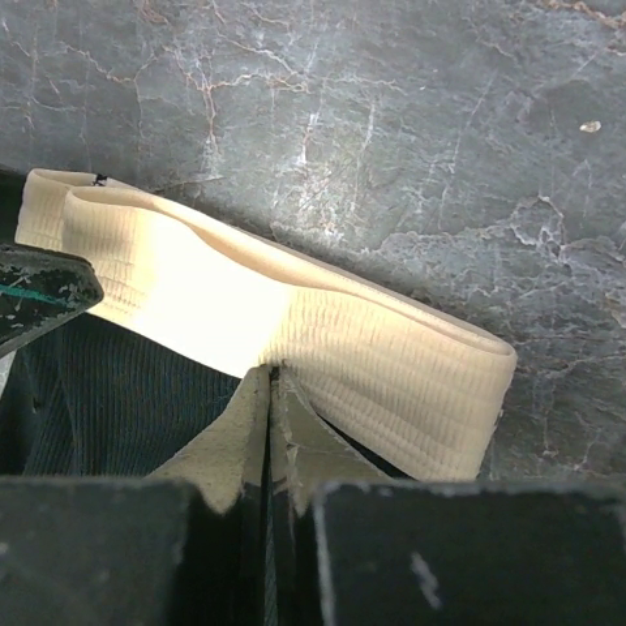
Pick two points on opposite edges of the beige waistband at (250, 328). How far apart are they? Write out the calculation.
Real span ≈ 3.7 cm
Edges: (231, 375), (284, 248)
Span in the image = √((284 - 231)² + (375 - 248)²) = 138 px
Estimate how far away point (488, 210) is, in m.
0.130
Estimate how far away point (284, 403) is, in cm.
11.2
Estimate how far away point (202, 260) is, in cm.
14.9
